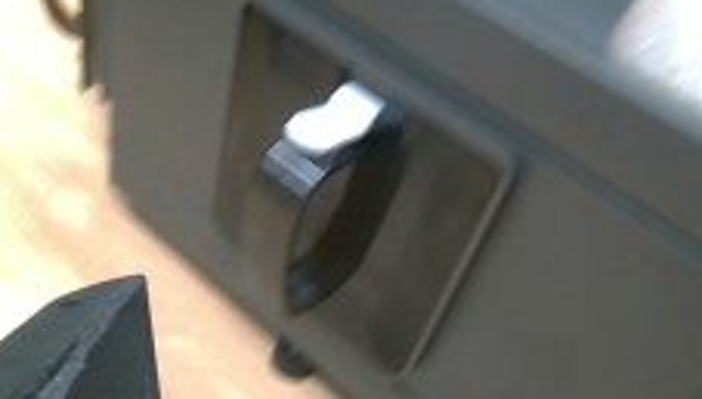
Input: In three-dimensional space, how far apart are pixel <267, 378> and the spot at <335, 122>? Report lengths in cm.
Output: 10cm
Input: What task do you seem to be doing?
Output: Reaching toward a handle or latch
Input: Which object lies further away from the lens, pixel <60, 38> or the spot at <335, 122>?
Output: Pixel <60, 38>
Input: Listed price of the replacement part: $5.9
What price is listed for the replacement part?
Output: $5.9
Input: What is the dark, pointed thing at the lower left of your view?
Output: Probably a gripper finger
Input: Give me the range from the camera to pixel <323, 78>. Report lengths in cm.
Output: 17cm
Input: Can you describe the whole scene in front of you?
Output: A dark grey-brown case or appliance sits tilted across the view, with a recessed panel holding a curved handle-like part and a shiny light-coloured piece on top. Below it is a pale, wood-toned surface in bright light. A dark, pointed gripper finger shows at the lower left, and the picture is somewhat blurry.
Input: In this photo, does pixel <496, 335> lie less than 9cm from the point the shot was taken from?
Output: No
